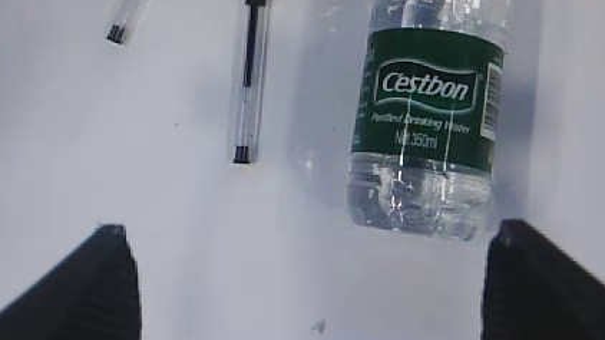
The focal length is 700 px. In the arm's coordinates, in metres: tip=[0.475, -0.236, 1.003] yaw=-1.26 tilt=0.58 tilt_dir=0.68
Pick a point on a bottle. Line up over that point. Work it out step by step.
Bottle: at (422, 144)
Spot straight below the gripper: (393, 205)
Error right in the image ~ 0.012 m
Error up in the image ~ 0.024 m
Image right, in the arm's axes = (cos(yaw), sin(yaw)) = (cos(-1.26), sin(-1.26)) = (0.306, -0.952)
Image up, in the arm's axes = (-sin(yaw), cos(yaw)) = (0.952, 0.306)
Move = error right * image right + error up * image up = 0.012 * (0.306, -0.952) + 0.024 * (0.952, 0.306) = (0.027, -0.004) m
Goal = tip + move = (0.475, -0.236) + (0.027, -0.004) = (0.502, -0.240) m
Distance to move = sqrt(0.027**2 + (-0.004)**2) = 0.027 m
Lined up to begin with (within 0.02 m)? 0.027 >= 0.02, so no
